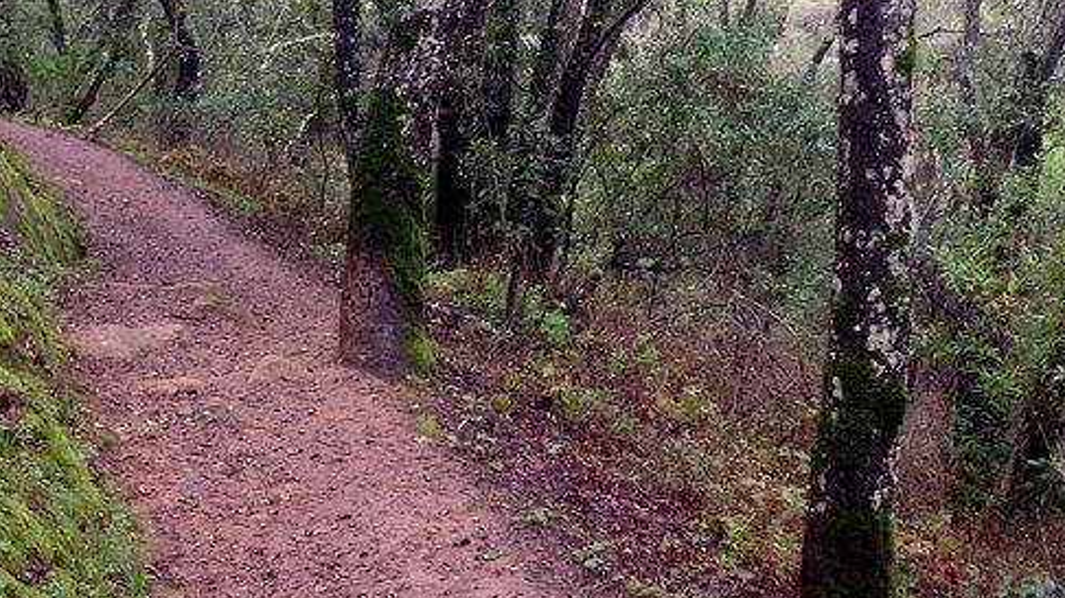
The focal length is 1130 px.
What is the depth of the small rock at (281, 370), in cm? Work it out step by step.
Opposite edges: (249, 375), (307, 372)
Real size ≈ 42.6 cm
Size in the image = √((307 - 249)² + (375 - 372)²) = 58 px
Distance from the camera = focal length · real size / size in the image = 1130 · 42.6 / 58 = 830.0 cm
